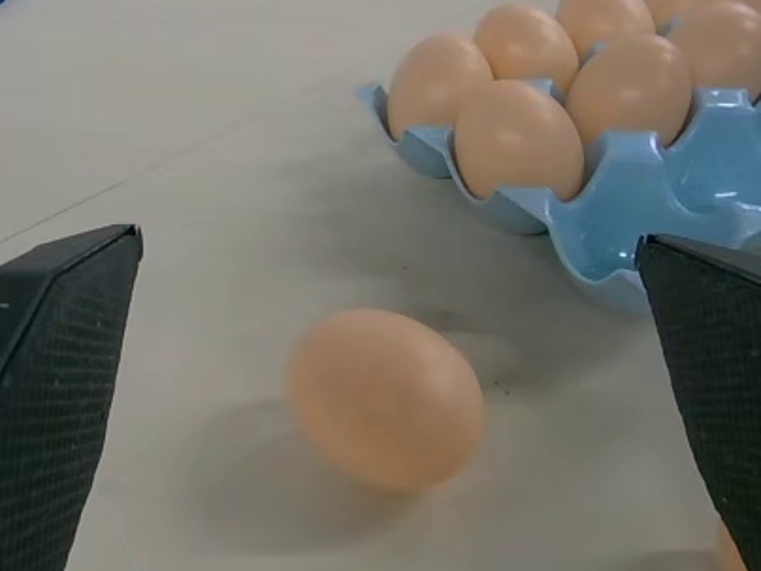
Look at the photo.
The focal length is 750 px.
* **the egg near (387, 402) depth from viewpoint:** 15.8 cm
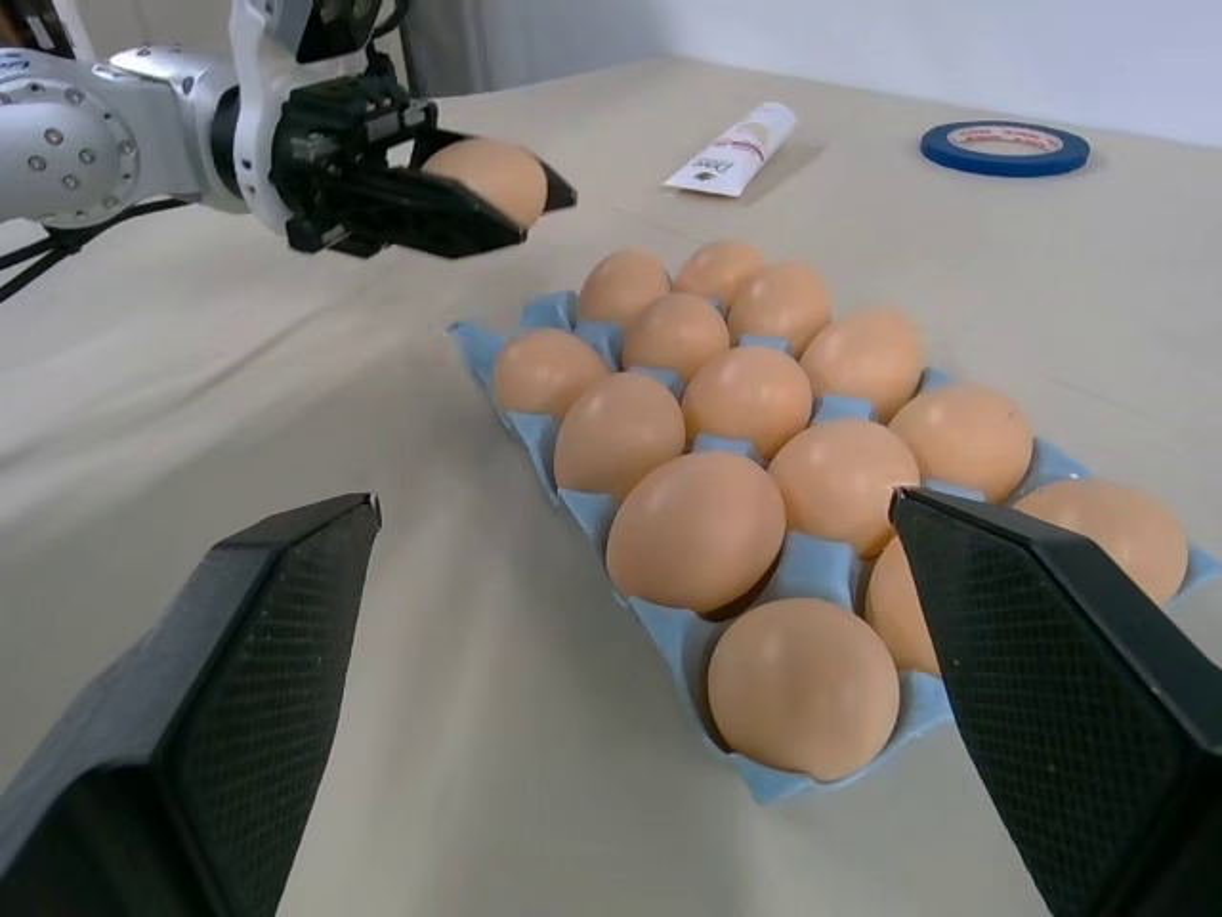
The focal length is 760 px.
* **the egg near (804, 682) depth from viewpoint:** 16.4 cm
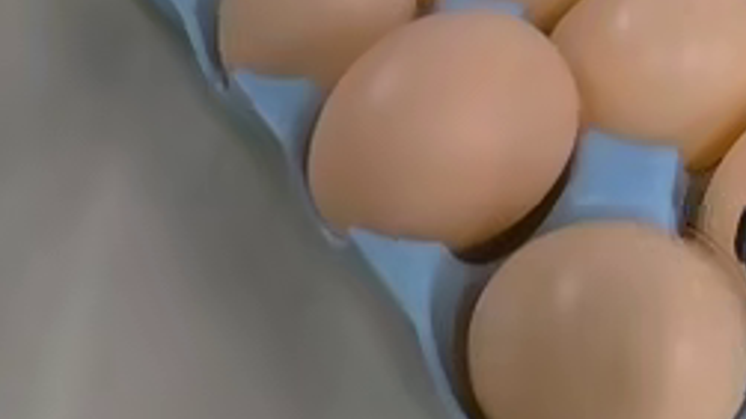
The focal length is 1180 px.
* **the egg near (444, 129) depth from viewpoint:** 20.5 cm
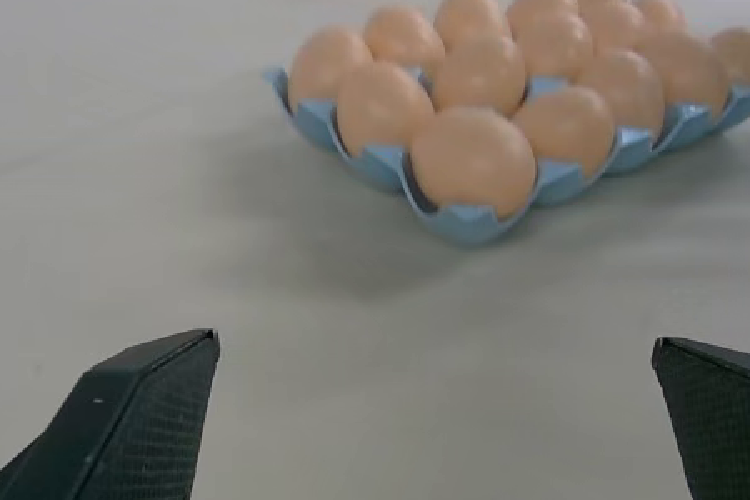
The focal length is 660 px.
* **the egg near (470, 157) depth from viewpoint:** 23.4 cm
